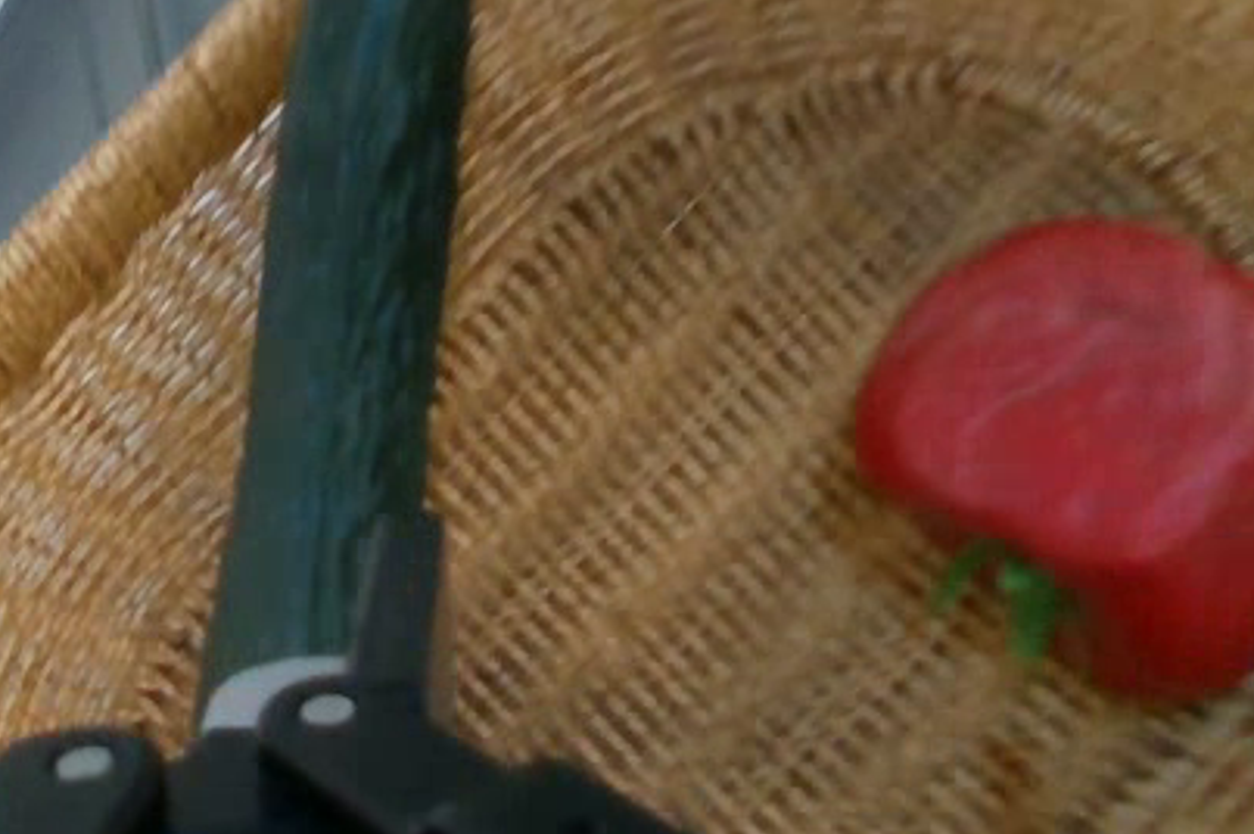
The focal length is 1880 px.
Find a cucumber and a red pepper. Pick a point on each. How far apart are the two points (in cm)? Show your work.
Cucumber: at (368, 213), depth ≈ 34.2 cm
Red pepper: at (1115, 474), depth ≈ 29.2 cm
Difference across the image ≈ 12.6 cm
Depth difference = 34.2 - 29.2 = 5.0 cm
Total distance = √(difference across the image² + depth difference²) = √(12.6² + 5.0²) = 13.6 cm
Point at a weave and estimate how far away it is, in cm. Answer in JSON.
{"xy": [757, 116], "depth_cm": 40.2}
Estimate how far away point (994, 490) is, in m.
0.298
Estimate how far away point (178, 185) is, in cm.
37.7
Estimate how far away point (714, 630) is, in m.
0.366
